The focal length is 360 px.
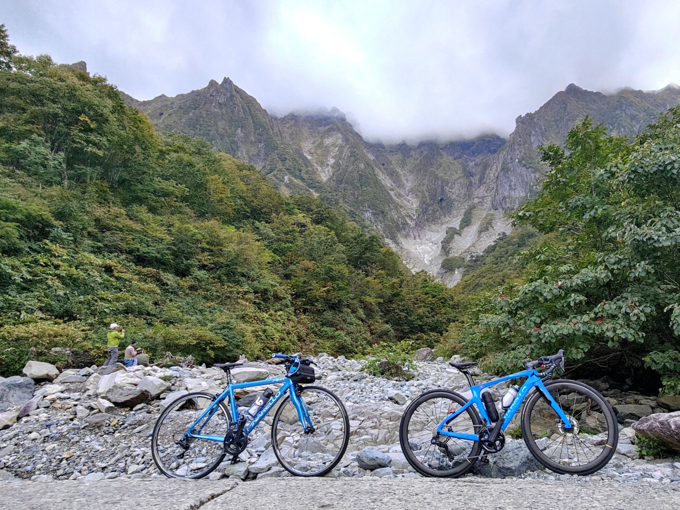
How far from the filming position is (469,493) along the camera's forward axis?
259 cm

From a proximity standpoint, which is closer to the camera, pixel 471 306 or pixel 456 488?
pixel 456 488

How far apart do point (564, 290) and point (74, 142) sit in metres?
24.3

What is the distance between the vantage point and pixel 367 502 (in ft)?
8.42

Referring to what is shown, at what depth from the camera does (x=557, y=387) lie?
317 cm

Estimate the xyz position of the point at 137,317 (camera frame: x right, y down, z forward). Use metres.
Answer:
(-6.84, 2.15, 13.24)

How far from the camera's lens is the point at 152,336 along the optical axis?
1140 cm

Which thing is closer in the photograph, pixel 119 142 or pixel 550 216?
pixel 550 216

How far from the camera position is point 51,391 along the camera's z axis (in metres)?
7.14

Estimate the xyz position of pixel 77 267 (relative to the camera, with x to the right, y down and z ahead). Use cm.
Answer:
(-917, 43, 1382)

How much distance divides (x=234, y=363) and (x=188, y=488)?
1189mm

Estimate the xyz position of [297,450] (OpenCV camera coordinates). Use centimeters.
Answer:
(-41, 201, 378)

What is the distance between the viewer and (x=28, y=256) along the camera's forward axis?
13.0 m

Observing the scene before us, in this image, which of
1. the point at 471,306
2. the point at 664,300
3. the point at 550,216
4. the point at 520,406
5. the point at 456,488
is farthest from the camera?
the point at 471,306

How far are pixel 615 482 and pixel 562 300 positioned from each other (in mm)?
3596

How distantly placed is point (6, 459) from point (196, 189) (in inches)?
1014

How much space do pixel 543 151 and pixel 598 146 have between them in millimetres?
1328

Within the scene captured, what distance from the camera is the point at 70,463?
488 centimetres

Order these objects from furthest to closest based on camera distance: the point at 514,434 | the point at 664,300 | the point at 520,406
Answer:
1. the point at 664,300
2. the point at 514,434
3. the point at 520,406

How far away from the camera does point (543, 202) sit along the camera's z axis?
26.8 ft

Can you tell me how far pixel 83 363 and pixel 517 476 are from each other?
1019 centimetres

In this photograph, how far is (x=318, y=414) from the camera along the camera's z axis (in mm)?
3850

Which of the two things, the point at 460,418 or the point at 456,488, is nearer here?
the point at 456,488
